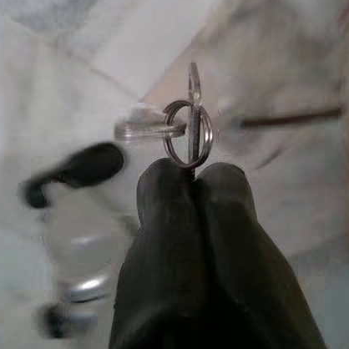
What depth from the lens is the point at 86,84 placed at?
0.59m

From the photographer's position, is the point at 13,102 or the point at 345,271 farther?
the point at 345,271

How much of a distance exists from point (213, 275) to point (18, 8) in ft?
1.99

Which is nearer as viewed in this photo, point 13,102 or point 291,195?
point 13,102

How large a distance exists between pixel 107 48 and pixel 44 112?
0.16 m

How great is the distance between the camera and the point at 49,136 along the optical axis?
0.59 m

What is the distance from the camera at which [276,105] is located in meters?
0.69

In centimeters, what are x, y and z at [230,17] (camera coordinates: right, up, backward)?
(10.2, 28.8, -61.4)

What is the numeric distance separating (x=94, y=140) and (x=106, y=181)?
0.08 metres

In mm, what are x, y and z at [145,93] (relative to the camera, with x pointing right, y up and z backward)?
(-53, 147, -608)

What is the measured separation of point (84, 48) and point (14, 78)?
0.13 m

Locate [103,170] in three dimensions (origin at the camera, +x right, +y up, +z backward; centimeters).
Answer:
(-12.5, 0.8, -59.2)

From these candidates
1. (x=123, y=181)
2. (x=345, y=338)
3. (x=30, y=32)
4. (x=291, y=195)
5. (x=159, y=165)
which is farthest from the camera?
(x=345, y=338)

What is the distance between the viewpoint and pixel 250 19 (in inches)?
24.59

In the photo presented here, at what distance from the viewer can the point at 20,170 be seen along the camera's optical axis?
589 mm

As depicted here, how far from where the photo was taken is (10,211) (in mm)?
597

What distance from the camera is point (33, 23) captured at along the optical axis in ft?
1.78

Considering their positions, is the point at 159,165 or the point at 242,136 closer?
the point at 159,165

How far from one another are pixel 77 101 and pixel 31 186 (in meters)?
0.17

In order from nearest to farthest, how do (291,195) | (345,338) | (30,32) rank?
(30,32)
(291,195)
(345,338)

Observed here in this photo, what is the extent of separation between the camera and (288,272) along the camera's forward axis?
0.213ft

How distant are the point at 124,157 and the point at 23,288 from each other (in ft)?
1.02

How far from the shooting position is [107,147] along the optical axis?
1.983ft
